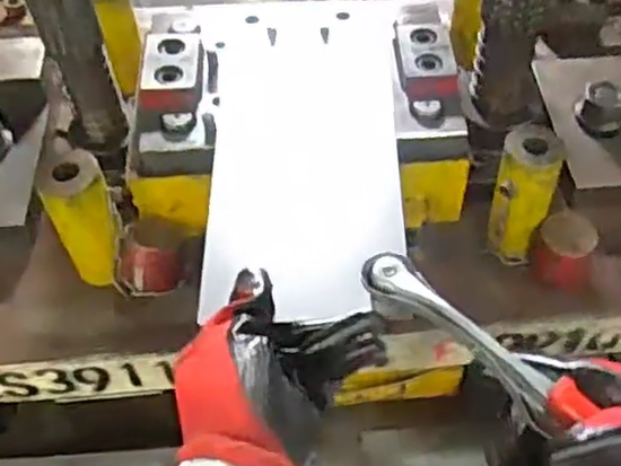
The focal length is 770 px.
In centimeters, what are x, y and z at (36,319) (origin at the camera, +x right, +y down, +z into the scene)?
(-18.3, 6.0, 53.7)

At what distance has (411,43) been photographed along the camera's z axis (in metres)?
0.572

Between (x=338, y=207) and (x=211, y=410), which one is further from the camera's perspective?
(x=338, y=207)

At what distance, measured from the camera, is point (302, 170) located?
0.511 meters

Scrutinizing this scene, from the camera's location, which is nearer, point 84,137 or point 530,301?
point 530,301

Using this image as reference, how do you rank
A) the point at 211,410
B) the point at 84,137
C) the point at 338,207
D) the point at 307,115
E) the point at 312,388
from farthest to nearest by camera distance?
1. the point at 84,137
2. the point at 307,115
3. the point at 338,207
4. the point at 312,388
5. the point at 211,410

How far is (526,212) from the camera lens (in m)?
0.523

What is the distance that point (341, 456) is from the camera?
0.595 m

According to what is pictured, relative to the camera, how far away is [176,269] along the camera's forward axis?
541 millimetres

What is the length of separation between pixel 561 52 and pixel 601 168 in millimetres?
191

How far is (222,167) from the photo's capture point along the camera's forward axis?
51.2 centimetres

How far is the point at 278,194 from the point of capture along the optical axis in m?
0.497

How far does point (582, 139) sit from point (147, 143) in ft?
1.113

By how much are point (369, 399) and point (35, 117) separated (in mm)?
349

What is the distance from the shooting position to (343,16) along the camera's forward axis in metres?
0.614

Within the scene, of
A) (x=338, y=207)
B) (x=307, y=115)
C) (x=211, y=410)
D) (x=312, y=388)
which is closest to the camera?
(x=211, y=410)

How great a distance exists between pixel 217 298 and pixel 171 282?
0.108m

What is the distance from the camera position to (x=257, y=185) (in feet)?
1.644

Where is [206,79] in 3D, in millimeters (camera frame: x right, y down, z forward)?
(-73, -108, 566)

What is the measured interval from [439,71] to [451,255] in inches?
5.34

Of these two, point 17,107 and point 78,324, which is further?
point 17,107

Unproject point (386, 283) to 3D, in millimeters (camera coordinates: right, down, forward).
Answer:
(42, 28, 418)

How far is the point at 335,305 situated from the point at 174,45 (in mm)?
247
